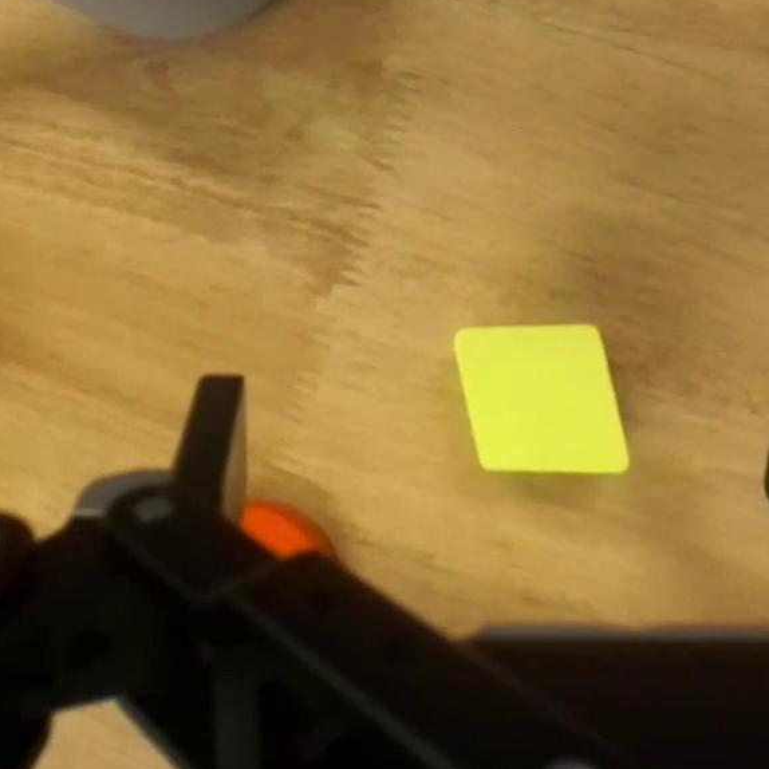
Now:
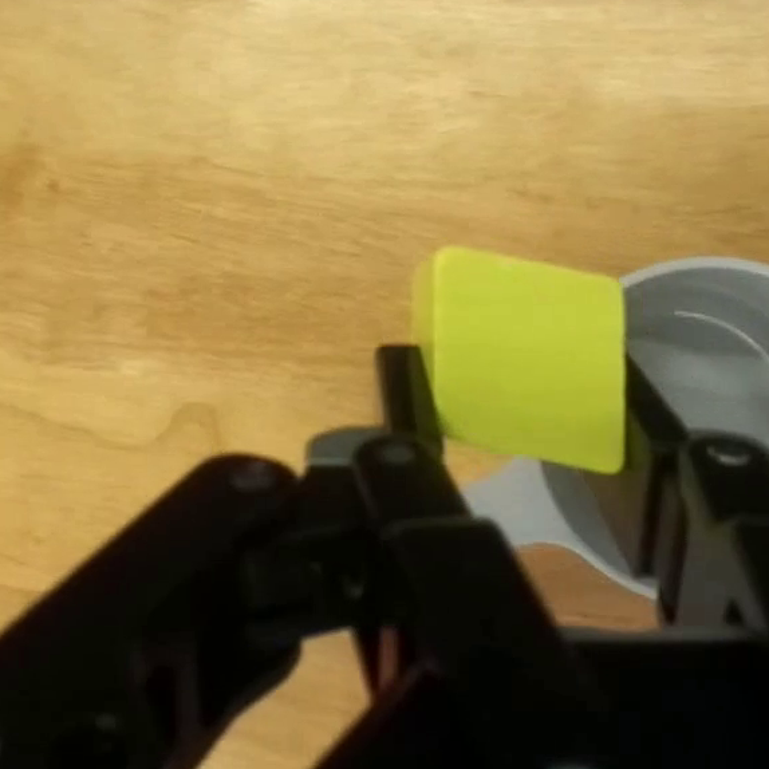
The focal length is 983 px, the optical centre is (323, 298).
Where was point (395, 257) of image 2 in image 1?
out of view
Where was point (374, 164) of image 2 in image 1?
out of view
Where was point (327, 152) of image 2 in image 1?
out of view
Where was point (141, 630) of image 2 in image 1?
on the gripper
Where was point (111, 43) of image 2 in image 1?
out of view
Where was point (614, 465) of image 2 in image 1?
on the gripper
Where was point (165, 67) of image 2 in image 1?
out of view
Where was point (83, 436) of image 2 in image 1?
out of view
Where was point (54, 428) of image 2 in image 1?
out of view
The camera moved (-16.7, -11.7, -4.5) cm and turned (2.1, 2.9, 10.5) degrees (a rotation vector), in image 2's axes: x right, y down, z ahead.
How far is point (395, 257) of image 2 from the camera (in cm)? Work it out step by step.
Match in image 1: out of view, so can't triangulate
Estimated depth ≈ 31.4 cm
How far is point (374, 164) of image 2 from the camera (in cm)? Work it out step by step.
Match in image 1: out of view, so can't triangulate
Estimated depth ≈ 31.7 cm
